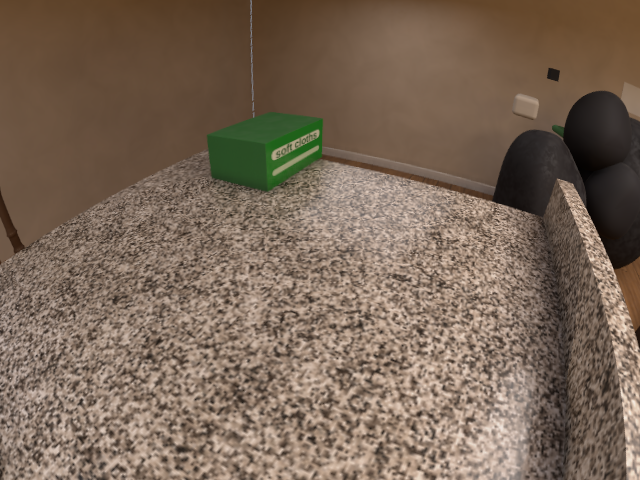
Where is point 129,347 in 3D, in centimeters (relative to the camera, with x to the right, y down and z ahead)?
(-27.8, 15.7, 41.1)

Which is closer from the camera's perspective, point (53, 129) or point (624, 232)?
point (624, 232)

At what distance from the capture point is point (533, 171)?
1511mm

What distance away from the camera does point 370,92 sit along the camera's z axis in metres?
3.138

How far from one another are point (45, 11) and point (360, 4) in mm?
2781

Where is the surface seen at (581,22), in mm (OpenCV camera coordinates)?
(2271, -1889, 1790)

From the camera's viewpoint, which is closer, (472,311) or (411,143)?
(472,311)

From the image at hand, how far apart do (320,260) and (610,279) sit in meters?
0.504

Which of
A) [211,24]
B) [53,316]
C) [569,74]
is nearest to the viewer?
[53,316]

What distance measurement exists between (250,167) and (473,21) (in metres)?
2.792

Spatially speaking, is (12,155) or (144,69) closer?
(12,155)

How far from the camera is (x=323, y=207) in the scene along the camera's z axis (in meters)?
0.765

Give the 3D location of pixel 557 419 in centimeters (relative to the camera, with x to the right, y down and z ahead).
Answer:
(31.7, 24.0, 31.7)

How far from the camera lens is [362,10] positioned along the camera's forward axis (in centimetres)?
270.4

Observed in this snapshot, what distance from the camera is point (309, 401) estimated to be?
0.368m

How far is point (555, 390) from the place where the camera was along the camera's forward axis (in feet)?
1.163

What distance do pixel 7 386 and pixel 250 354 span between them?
15.89 inches

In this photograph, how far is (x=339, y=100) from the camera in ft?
10.954

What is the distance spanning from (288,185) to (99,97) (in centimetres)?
235.2

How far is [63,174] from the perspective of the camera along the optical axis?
2.038 m

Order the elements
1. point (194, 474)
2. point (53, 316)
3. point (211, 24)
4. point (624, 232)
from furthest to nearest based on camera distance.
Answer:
point (211, 24) > point (624, 232) > point (53, 316) > point (194, 474)

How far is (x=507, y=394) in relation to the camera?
361mm

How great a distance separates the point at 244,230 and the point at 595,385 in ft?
2.178
